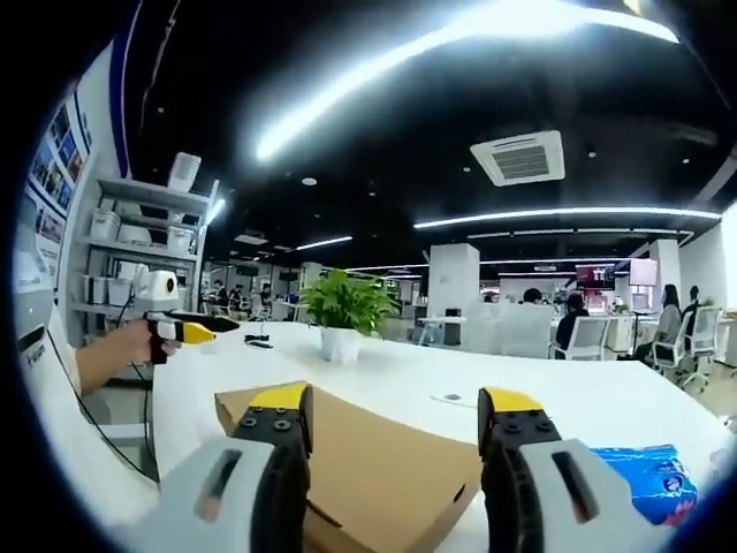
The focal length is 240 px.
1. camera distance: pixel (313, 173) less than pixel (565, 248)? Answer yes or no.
yes
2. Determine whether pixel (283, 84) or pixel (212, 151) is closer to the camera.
pixel (283, 84)
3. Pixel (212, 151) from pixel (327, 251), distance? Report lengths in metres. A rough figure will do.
3.6
